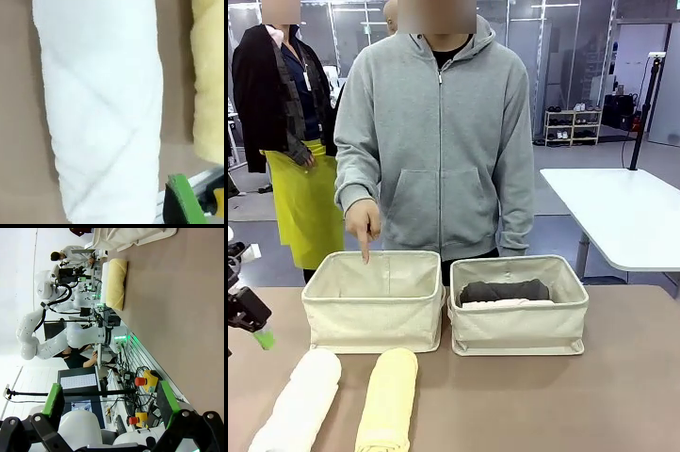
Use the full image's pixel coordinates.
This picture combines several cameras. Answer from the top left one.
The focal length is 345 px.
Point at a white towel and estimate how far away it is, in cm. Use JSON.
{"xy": [102, 95], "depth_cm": 21.6}
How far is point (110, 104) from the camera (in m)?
0.219
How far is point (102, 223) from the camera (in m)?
0.257
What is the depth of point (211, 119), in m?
0.306
